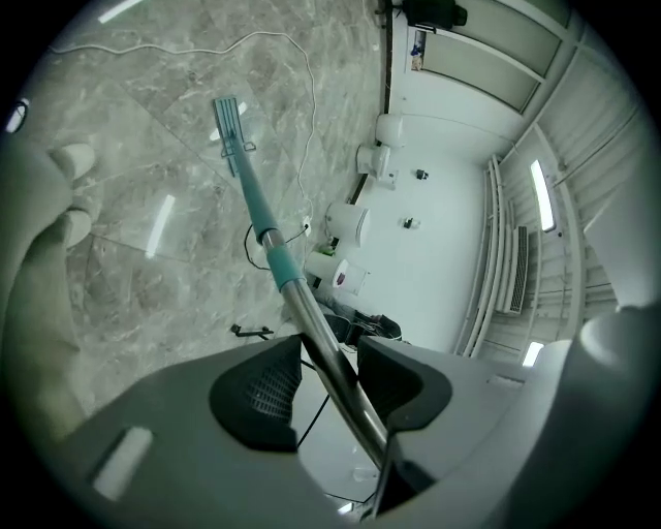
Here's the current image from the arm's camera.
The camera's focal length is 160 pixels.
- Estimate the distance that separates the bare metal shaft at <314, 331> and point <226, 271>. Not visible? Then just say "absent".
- 2.9 feet
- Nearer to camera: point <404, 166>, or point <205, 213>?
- Point <205, 213>
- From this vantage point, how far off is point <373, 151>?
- 6.3 feet
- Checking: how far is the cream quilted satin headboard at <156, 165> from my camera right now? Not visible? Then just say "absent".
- absent
